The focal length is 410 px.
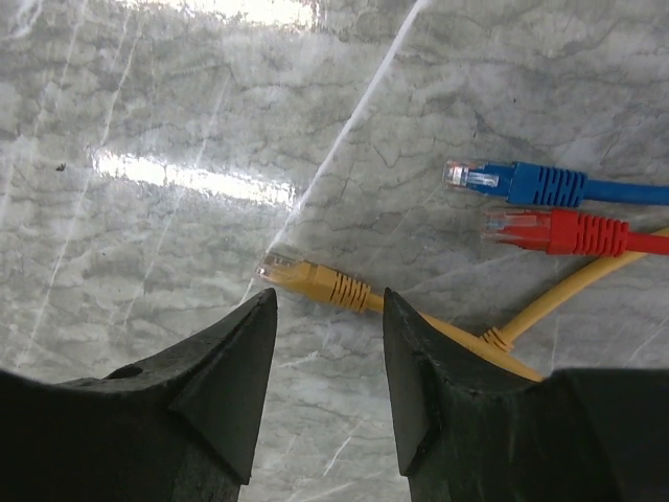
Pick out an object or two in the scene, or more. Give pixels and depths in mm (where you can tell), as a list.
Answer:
- blue-booted plug (465, 175): 132 mm
- yellow cable (280, 269)
- red-booted plug (512, 225): 134 mm
- grey marbled bench (157, 106): 144 mm

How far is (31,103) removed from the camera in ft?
0.485

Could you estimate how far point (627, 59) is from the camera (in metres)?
0.123

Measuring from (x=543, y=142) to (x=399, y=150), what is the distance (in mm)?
47

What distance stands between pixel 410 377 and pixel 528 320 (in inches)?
3.44

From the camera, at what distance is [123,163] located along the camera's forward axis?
0.153 metres

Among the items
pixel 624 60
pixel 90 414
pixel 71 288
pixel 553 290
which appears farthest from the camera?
pixel 71 288

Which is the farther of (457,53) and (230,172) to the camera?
(230,172)

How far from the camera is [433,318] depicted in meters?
0.160

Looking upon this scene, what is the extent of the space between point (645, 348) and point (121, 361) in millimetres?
226

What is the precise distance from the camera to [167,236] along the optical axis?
16.3cm

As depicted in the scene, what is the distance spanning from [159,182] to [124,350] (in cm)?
8.6

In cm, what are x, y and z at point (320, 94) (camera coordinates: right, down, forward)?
(-0.7, -5.1, 13.6)

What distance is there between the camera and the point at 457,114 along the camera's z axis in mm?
134

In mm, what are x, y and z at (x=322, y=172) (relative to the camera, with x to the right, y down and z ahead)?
(-7, -27, 146)

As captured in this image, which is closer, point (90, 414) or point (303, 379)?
point (90, 414)

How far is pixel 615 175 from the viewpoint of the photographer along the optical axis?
136mm

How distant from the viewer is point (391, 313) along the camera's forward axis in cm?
12.3
